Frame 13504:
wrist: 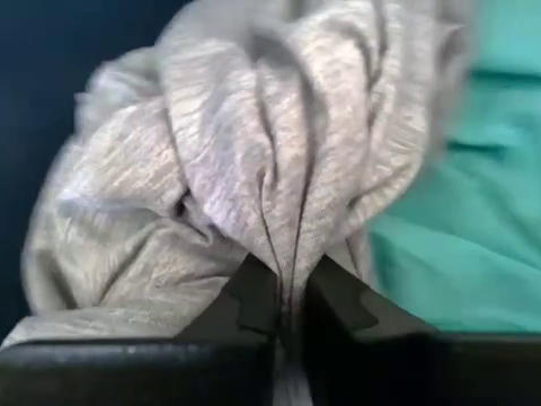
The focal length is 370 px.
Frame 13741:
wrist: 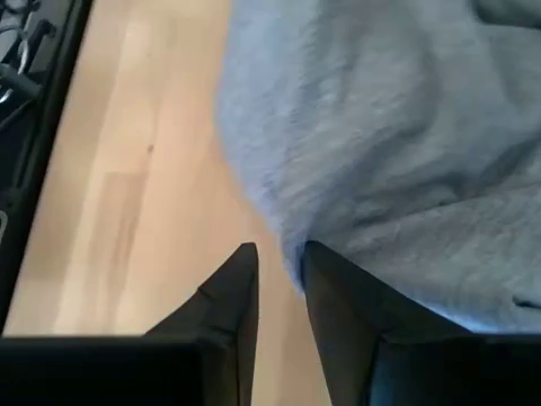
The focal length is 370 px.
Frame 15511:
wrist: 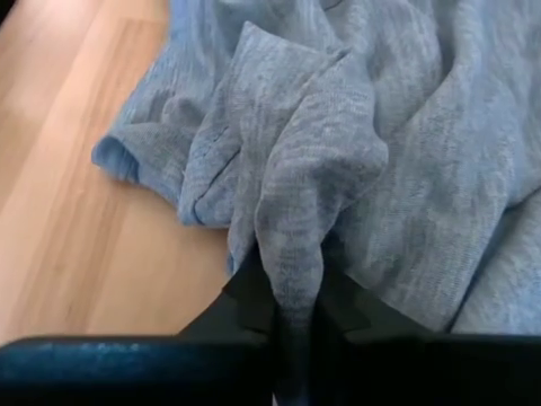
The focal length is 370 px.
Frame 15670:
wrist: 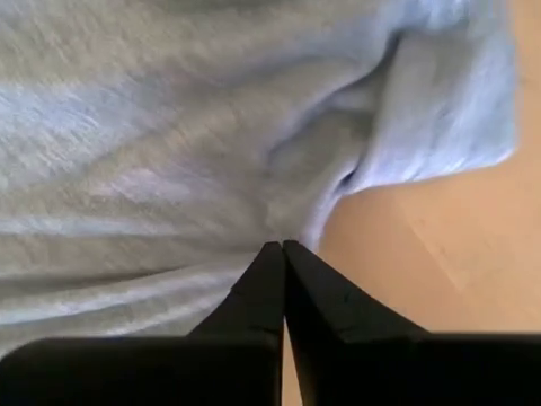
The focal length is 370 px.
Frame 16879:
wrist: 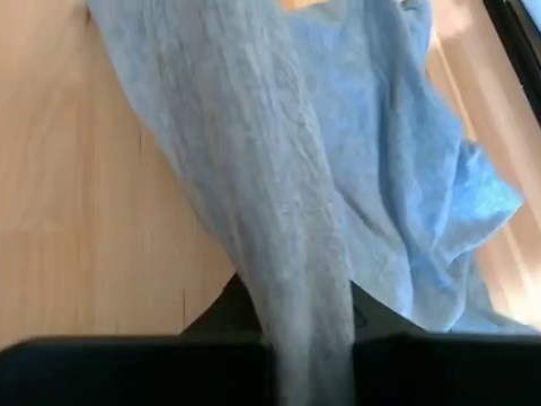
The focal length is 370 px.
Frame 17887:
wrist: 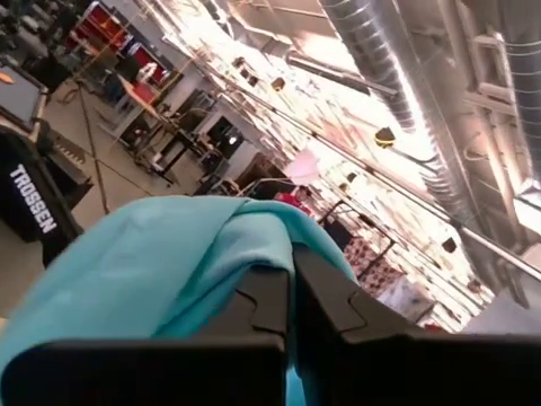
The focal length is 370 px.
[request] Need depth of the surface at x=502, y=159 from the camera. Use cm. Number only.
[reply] 359.0
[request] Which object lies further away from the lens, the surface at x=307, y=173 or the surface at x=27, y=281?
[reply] surface at x=307, y=173
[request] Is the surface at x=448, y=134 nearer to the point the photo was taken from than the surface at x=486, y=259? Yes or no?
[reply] Yes
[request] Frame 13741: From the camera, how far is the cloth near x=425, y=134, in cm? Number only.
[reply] 13.8
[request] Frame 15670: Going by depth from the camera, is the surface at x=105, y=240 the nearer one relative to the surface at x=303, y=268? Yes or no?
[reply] No
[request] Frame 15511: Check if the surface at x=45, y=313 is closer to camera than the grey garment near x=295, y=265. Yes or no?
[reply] No
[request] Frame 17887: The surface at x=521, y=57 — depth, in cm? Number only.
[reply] 215.3
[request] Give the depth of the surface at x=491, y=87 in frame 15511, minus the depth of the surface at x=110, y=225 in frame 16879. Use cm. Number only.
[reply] -2.5
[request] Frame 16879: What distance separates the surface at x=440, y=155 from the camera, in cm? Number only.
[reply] 25.3
